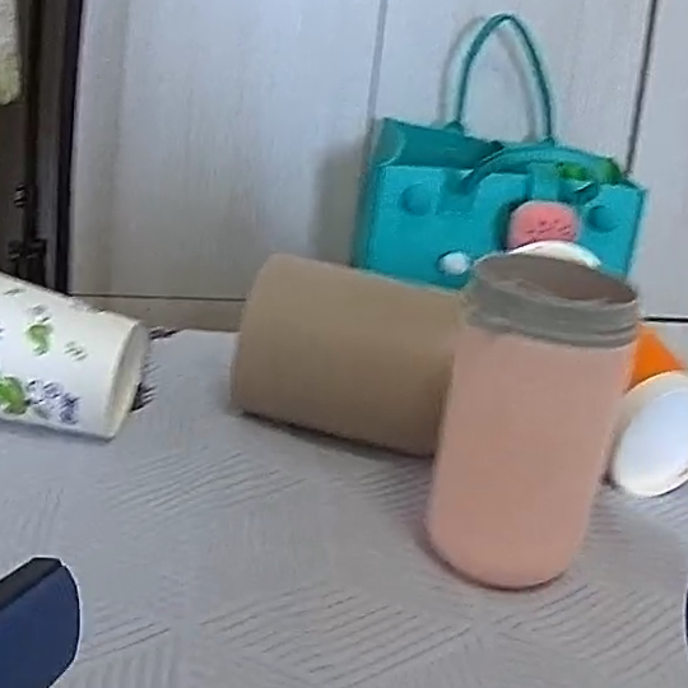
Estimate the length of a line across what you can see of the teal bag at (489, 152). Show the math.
True span ≈ 27.8 cm
Edges: (376, 133), (624, 175)
Span in the image = sqrt((624 - 376)^2 + (175 - 133)^2) = 252 px
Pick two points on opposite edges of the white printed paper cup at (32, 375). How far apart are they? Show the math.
True span ≈ 5.6 cm
Edges: (23, 422), (49, 291)
Span in the image = sqrt((49 - 23)^2 + (422 - 291)^2) = 134 px
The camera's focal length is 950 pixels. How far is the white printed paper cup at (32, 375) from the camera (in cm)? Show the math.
Depth = focal length * true span / span in the image = 950 * 5.6 / 134 = 39.7 cm
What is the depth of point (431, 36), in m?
1.074
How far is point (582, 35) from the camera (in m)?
1.113
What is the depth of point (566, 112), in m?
1.143
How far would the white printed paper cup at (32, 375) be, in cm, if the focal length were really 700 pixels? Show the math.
Depth = focal length * true span / span in the image = 700 * 5.6 / 134 = 29.3 cm
